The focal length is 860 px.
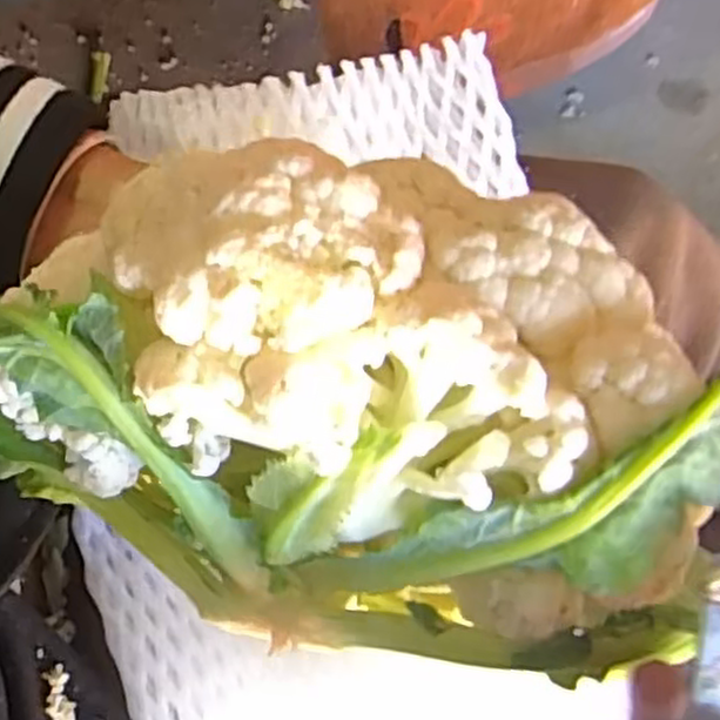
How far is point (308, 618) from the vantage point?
0.221 m

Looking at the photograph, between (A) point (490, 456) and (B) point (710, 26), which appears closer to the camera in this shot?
(A) point (490, 456)

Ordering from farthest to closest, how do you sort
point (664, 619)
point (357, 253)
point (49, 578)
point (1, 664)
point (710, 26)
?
point (710, 26), point (49, 578), point (1, 664), point (664, 619), point (357, 253)

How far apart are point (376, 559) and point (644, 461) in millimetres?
66

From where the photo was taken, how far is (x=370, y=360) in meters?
0.172

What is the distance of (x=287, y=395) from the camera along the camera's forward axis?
16.5 cm

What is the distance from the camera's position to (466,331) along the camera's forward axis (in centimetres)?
17.0

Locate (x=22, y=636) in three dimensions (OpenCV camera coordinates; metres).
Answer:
(-0.119, 0.098, 0.290)

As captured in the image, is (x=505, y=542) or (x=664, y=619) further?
(x=664, y=619)

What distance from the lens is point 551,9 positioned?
62.4cm

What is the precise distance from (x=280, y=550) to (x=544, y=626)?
6.3cm

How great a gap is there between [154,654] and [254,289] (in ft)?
0.613

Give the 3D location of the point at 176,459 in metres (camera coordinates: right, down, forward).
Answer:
(-0.042, 0.023, 0.193)

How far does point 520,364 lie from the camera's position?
0.169 meters

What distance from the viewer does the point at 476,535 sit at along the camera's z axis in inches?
7.18

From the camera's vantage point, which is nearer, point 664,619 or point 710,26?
point 664,619

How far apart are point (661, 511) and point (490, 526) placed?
0.033 meters

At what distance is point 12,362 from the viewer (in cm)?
18.5

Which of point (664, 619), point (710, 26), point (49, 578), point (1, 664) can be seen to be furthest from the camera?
point (710, 26)

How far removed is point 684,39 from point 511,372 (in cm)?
84.4

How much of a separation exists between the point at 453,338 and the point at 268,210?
1.73 inches

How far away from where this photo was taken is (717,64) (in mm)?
897

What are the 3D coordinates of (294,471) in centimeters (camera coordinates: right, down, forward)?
(-1.5, 2.5, 18.7)
